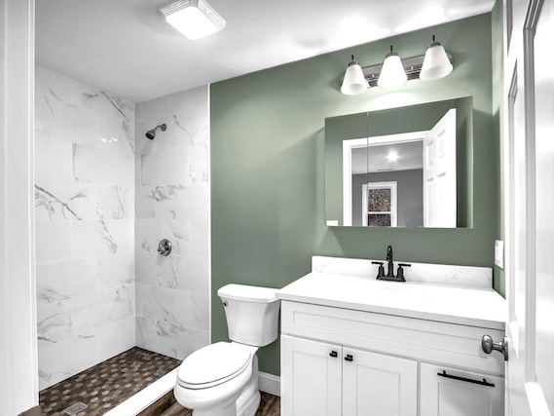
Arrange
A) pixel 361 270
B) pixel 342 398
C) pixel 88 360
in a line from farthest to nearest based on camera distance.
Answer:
1. pixel 88 360
2. pixel 361 270
3. pixel 342 398

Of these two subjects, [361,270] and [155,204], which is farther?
[155,204]

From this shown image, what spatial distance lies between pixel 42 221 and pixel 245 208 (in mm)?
1472

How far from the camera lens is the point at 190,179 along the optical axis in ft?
8.25

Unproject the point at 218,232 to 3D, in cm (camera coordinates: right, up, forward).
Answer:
(-47, -20, 238)

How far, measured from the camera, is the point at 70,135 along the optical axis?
2.32 meters

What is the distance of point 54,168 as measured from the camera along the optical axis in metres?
2.22

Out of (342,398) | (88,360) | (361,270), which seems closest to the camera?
(342,398)

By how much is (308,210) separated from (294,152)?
1.41 feet

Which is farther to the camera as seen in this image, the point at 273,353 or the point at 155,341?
the point at 155,341

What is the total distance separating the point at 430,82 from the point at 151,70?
1.93m

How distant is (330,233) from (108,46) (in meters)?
1.88

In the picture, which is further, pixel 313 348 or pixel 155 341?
pixel 155 341

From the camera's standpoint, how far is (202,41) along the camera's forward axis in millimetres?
1824

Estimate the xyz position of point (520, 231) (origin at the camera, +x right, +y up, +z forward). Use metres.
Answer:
(0.53, -0.05, 0.63)

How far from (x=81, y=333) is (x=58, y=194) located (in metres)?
1.12

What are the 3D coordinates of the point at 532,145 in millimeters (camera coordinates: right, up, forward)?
(486, 119, 547)

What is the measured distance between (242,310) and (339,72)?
5.67 feet

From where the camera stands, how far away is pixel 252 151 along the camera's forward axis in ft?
7.34

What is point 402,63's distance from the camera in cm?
173

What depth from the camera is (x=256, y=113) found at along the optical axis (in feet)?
7.30

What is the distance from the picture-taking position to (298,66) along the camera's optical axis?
6.76ft

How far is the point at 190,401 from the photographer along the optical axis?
4.74 feet
